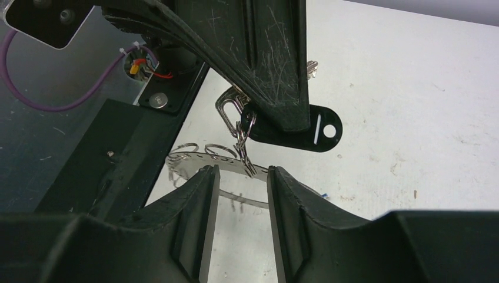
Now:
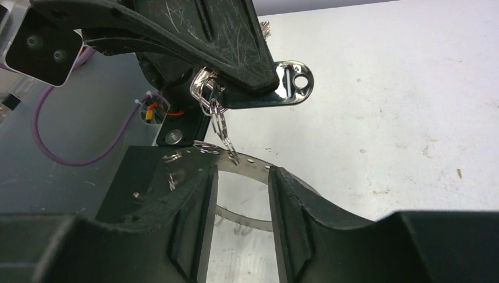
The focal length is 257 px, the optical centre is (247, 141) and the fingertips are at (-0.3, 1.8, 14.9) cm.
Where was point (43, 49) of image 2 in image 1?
[50, 7]
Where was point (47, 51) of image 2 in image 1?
[54, 9]
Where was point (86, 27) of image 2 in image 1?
[112, 7]
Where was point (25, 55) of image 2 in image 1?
[28, 12]
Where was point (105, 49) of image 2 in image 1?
[124, 27]
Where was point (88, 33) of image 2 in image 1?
[110, 9]
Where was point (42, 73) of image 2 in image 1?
[43, 34]
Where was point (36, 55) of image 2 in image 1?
[41, 12]
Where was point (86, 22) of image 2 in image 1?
[115, 4]
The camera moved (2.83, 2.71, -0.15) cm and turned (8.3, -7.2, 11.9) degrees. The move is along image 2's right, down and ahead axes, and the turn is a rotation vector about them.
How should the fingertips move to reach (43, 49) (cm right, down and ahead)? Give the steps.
Match in image 1: (50, 7)
Lens distortion: small
Corrected for the turn = (50, 7) rotated by (-8.3, 7.2, -11.9) degrees = (88, 94)
Shift in x = 88 - 43 = 45 px
Pixels from centre = 88 - 247 = -159 px
Depth = (focal length * move right - pixels from centre * move ahead) / shift = (257 * 2.83 - (-159) * (-0.15)) / 45 = (727.31 - 23.85) / 45 = 703.46 / 45 = 15.6 cm
Right of the camera: about -12.6 cm
Down from the camera: about -5.6 cm
Offset = (right, down, depth) - fingertips = (-12.6, -5.6, 15.6) - (-0.3, 1.8, 14.9) = (-12.3, -7.4, 0.7) cm
Between the fingers? no
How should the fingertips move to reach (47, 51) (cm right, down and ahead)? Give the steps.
Match in image 1: (54, 9)
Lens distortion: small
Corrected for the turn = (54, 9) rotated by (-8.3, 7.2, -11.9) degrees = (92, 95)
Shift in x = 92 - 47 = 45 px
Pixels from centre = 92 - 247 = -155 px
Depth = (focal length * move right - pixels from centre * move ahead) / shift = (257 * 2.83 - (-155) * (-0.15)) / 45 = (727.31 - 23.25) / 45 = 704.06 / 45 = 15.6 cm
Right of the camera: about -12.4 cm
Down from the camera: about -5.5 cm
Offset = (right, down, depth) - fingertips = (-12.4, -5.5, 15.6) - (-0.3, 1.8, 14.9) = (-12.1, -7.3, 0.7) cm
Between the fingers? no
